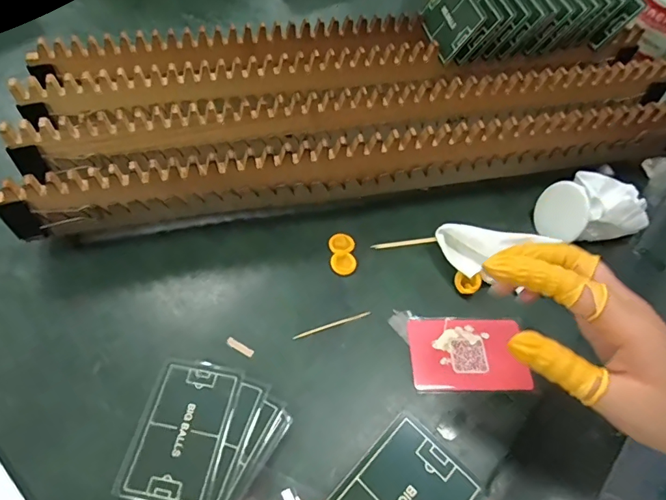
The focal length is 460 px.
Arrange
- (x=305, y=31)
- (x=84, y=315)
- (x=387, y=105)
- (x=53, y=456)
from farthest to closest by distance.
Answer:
(x=305, y=31) → (x=387, y=105) → (x=84, y=315) → (x=53, y=456)

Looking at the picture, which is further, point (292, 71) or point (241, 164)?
point (292, 71)

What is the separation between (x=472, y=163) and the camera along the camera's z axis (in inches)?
15.54

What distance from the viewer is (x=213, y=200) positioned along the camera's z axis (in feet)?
1.20

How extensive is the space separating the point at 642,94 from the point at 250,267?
1.308 ft

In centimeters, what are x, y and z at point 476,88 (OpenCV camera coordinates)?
(12.4, -14.0, 40.2)

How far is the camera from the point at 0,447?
11.39 inches

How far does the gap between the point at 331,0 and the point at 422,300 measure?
1.447 feet

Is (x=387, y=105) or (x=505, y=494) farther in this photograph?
(x=387, y=105)

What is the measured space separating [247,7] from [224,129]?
29.2cm

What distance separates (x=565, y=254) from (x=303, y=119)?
22.9cm

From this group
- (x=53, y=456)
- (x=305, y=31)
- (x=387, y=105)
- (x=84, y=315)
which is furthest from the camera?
(x=305, y=31)

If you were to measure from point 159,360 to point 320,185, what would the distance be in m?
0.18

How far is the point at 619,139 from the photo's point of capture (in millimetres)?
409

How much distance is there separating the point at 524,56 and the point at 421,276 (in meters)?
0.24

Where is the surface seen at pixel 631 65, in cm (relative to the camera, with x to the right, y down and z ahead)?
(26.6, -16.4, 41.5)

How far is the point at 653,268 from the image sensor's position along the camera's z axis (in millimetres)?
407

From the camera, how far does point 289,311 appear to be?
1.171ft

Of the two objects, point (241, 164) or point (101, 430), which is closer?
point (101, 430)

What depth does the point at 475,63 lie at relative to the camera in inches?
17.23

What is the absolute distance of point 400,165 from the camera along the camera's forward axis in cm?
37.8

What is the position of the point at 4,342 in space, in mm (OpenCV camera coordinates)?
(-238, 67, 327)

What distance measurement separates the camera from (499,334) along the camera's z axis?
0.35 meters
